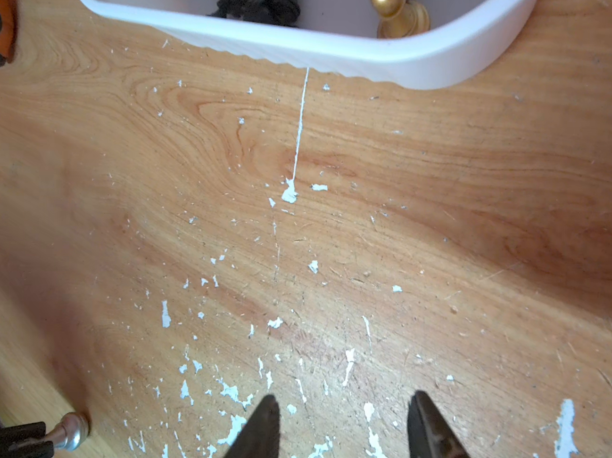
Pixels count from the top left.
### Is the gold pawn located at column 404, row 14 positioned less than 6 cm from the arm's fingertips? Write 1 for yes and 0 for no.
0

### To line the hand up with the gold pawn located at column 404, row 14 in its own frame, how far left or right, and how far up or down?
right: 2.4 cm, up: 10.5 cm

